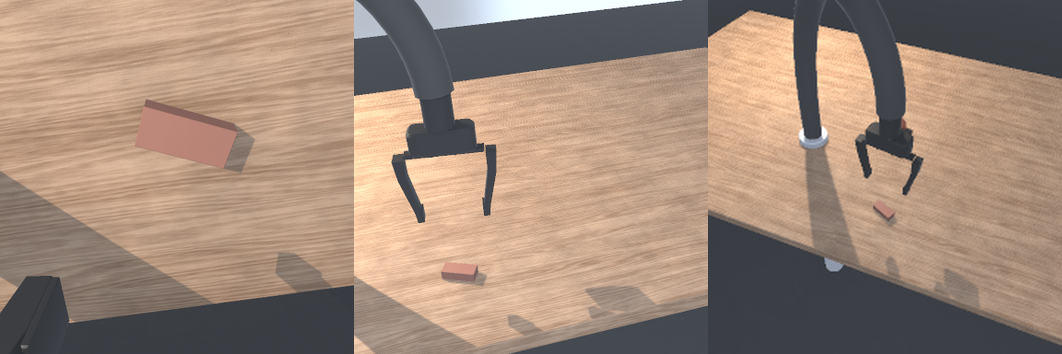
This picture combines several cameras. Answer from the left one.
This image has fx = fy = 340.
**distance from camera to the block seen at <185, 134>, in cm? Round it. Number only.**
20

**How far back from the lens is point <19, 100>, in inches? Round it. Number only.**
8

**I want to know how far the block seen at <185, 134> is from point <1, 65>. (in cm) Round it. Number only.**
11

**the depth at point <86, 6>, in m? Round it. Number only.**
0.18

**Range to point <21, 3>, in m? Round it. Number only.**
0.18

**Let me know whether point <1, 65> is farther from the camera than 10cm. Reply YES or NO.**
YES

